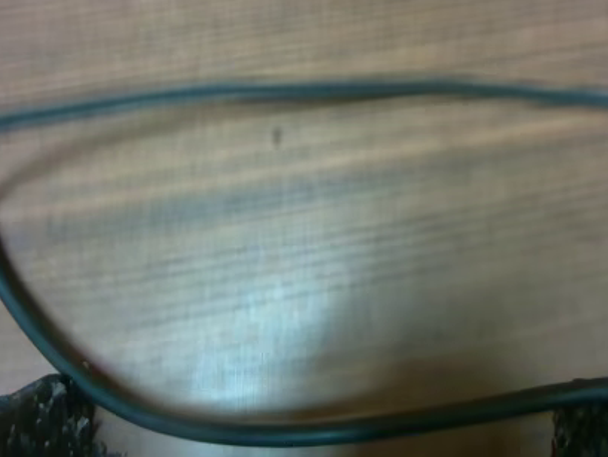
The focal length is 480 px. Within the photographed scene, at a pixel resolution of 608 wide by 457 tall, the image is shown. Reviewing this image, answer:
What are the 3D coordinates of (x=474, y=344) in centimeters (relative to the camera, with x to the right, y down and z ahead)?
(3.7, 2.5, 10.2)

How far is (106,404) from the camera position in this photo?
0.10m

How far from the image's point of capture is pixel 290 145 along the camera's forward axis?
0.12m

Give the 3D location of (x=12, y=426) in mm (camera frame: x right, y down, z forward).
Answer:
(-44, 30, 75)

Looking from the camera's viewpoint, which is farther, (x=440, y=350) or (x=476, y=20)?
(x=476, y=20)

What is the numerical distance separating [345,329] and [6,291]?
0.240 ft

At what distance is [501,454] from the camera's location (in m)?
0.10

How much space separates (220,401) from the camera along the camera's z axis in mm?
101

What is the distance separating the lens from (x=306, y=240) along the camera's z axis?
110mm

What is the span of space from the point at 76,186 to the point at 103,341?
0.04 metres

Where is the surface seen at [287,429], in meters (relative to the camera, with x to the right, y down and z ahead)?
(-0.003, 0.040, 0.096)

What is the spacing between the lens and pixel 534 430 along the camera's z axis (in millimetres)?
96

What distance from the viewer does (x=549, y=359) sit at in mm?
100

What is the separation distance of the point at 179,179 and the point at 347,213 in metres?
0.04

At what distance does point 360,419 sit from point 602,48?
0.364 ft

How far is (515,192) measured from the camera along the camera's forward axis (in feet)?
0.36

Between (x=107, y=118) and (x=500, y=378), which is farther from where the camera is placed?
(x=107, y=118)

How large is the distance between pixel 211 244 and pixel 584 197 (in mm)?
88

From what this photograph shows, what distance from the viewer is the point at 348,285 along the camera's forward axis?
0.350 ft

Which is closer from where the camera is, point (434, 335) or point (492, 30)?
point (434, 335)

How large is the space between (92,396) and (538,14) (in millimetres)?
141
